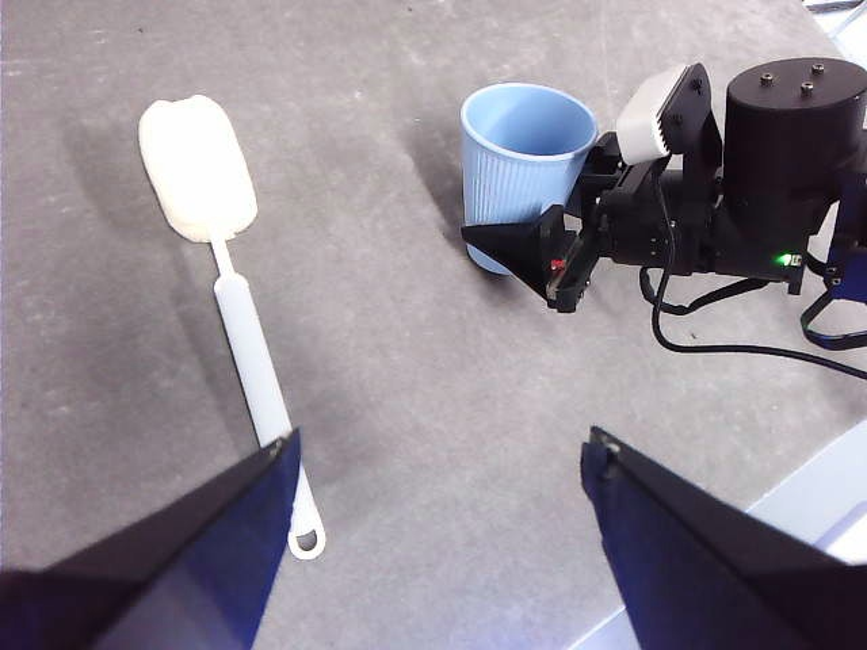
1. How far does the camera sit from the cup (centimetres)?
around 41.9 cm
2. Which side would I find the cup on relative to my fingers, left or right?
right
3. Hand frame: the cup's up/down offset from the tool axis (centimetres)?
4.9 cm up
